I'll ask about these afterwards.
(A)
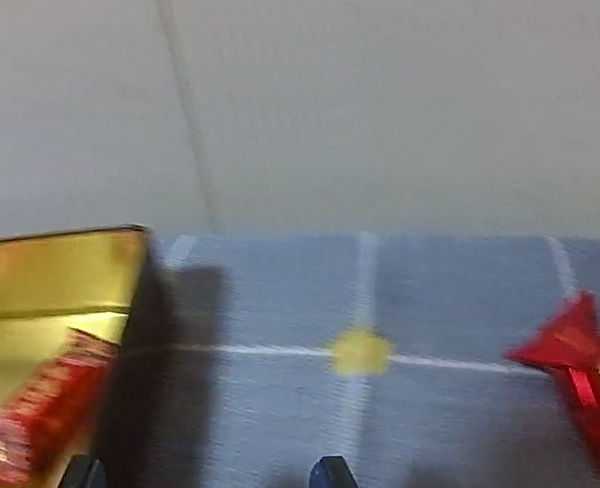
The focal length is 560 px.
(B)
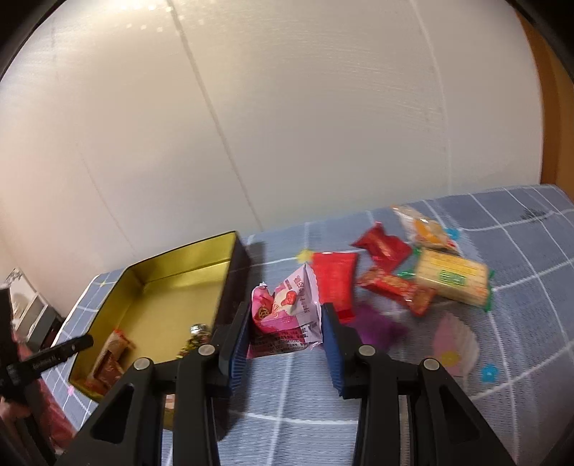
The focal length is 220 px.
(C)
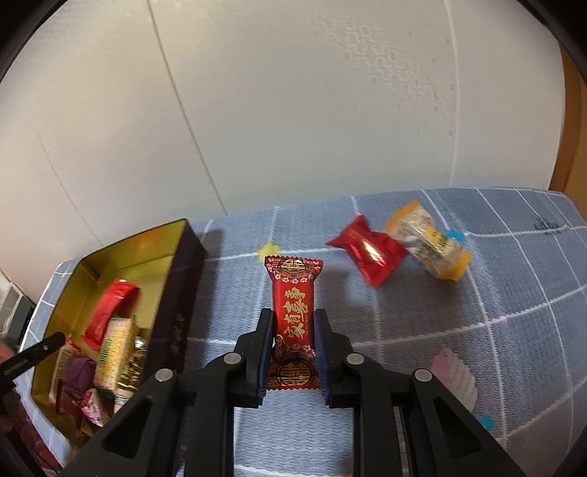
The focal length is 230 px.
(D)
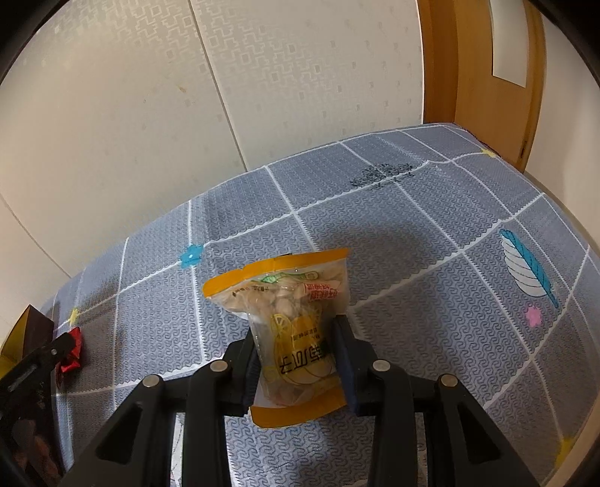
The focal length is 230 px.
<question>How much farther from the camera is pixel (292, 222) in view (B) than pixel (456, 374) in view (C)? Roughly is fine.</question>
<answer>31 centimeters</answer>
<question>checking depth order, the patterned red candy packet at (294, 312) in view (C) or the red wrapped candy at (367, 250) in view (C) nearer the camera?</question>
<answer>the patterned red candy packet</answer>
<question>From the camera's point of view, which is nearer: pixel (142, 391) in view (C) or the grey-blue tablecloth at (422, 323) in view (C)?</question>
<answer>pixel (142, 391) in view (C)</answer>
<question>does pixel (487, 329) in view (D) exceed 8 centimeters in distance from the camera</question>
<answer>yes</answer>
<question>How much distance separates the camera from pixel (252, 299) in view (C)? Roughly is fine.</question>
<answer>21 centimeters</answer>
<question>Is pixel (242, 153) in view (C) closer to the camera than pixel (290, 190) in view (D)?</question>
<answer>no</answer>
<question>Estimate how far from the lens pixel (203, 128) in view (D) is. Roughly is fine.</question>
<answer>24 centimeters</answer>
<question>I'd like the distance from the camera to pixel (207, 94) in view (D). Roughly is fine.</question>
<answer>21 centimeters</answer>
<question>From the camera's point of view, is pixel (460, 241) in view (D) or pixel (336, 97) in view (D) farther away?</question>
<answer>pixel (336, 97) in view (D)</answer>
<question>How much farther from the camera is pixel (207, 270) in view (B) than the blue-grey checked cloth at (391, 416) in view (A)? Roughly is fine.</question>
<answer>15 centimeters</answer>
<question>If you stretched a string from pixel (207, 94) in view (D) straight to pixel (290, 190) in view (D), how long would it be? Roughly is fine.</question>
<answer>17 centimeters</answer>
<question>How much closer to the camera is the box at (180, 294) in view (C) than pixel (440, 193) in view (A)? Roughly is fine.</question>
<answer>14 centimeters</answer>
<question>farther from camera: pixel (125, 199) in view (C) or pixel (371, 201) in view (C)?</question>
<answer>pixel (125, 199) in view (C)</answer>
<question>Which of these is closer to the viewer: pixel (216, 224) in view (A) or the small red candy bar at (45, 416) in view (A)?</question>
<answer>the small red candy bar at (45, 416) in view (A)</answer>
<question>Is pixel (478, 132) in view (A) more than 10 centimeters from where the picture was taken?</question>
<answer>yes</answer>
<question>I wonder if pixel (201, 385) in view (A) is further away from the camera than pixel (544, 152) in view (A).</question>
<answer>no</answer>
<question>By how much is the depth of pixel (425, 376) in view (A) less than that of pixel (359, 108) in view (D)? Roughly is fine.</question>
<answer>7 centimeters</answer>
